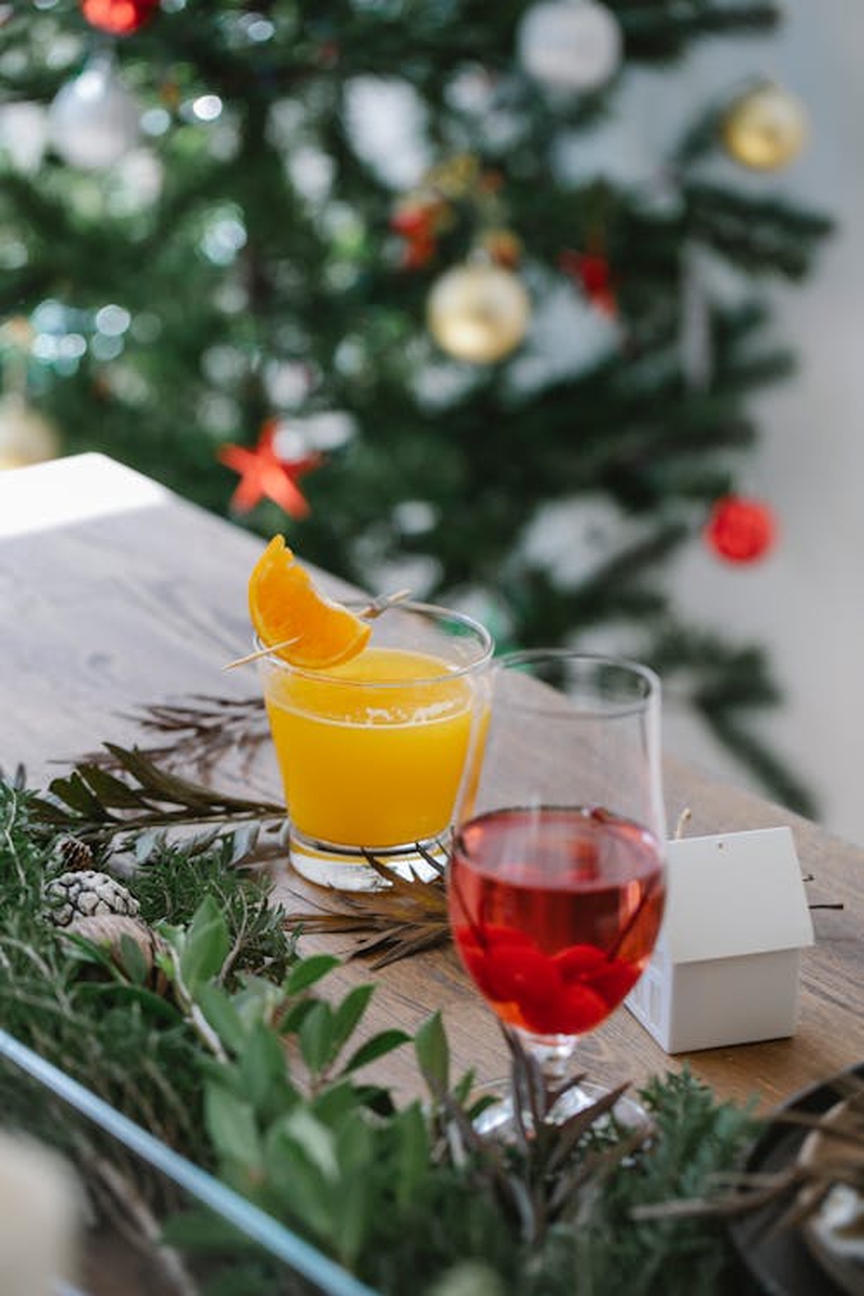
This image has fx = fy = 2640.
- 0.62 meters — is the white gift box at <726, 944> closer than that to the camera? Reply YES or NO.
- NO
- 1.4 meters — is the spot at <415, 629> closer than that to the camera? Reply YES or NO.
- YES
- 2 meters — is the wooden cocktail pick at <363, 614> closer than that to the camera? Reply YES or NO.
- YES
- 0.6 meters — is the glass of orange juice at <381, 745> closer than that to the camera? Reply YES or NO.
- NO
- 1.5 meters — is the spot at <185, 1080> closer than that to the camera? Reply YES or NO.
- YES
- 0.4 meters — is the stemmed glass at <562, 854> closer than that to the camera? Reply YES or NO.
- NO
